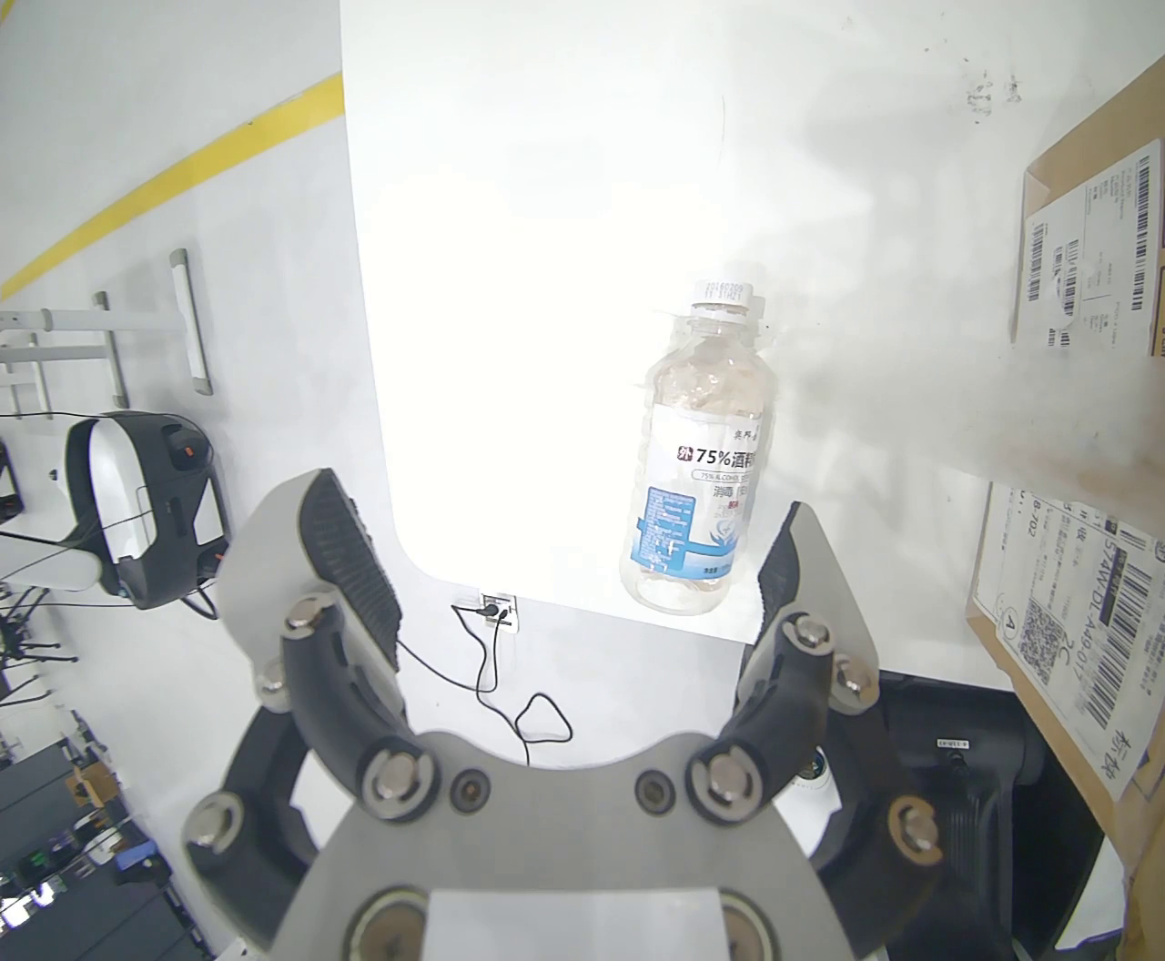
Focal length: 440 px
> Would the bottle near (x=710, y=391) be too wide for fingers opened to 3.8 centimetres? Write 1 for yes and 0 for no.
1
> Is the width of the blue-and-white label near (x=702, y=459) too great for fingers that open to 3 centimetres? Write 1 for yes and 0 for no.
1
